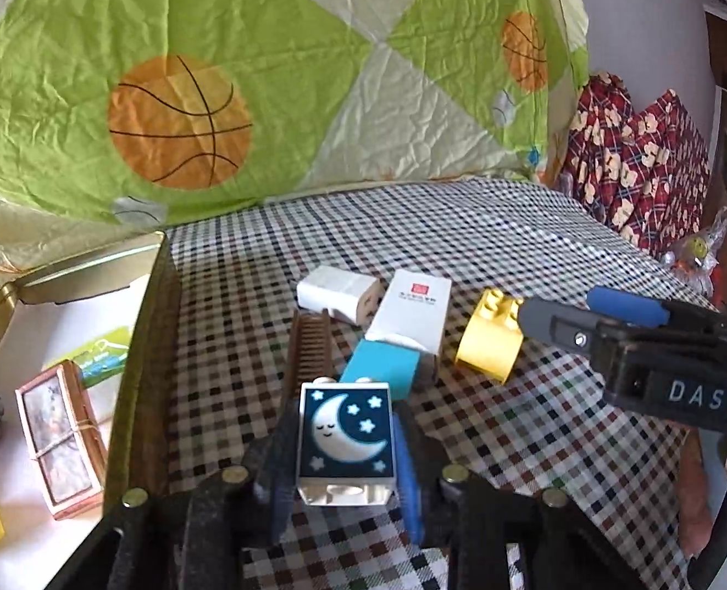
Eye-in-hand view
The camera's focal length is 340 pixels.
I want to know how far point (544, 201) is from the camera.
46.8 cm.
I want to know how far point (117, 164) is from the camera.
26.0 cm.
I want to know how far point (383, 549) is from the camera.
10.9 cm.
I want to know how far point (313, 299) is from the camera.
22.7 cm.
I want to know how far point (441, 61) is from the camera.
37.8 cm.
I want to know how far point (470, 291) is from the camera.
26.6 cm.
